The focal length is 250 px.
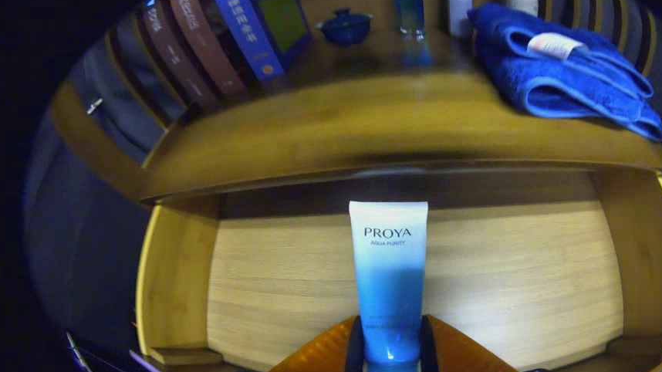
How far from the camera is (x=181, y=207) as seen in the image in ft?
0.819

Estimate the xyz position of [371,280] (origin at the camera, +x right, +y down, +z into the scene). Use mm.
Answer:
(17, 47, 103)

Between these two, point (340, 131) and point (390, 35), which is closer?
point (340, 131)

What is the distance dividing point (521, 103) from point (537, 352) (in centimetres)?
22.5

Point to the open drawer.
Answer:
(180, 279)

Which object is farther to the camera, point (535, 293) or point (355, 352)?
point (535, 293)

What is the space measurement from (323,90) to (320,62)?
0.086 meters

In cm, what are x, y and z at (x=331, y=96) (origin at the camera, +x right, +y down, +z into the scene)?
(-0.3, -8.5, 20.1)

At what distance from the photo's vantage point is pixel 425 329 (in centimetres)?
10.2

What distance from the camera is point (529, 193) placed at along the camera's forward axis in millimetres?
191

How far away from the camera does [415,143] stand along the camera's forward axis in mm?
143

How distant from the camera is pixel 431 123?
0.149 metres

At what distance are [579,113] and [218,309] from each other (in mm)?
400

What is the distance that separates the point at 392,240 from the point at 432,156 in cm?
6.5

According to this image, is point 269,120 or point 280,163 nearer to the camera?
point 280,163

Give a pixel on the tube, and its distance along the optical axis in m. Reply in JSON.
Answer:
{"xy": [390, 279], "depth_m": 0.100}

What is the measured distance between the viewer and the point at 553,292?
13.0 centimetres

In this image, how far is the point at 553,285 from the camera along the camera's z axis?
13.4 centimetres

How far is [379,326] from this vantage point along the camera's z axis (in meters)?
0.102

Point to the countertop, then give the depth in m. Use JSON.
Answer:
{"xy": [373, 126], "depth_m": 0.161}
